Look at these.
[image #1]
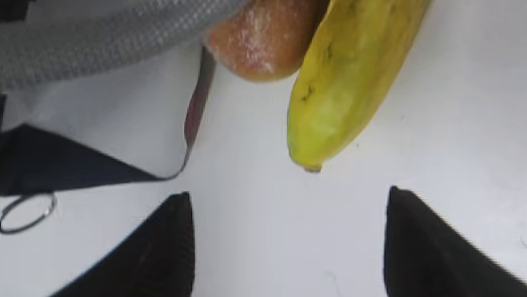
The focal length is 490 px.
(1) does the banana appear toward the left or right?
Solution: right
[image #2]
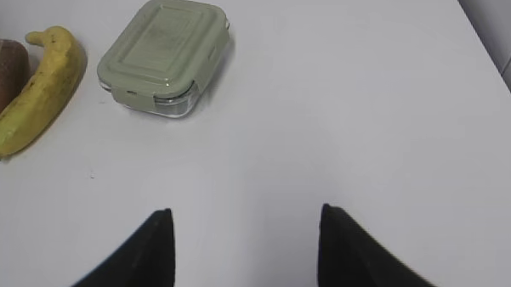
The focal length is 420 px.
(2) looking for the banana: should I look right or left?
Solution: left
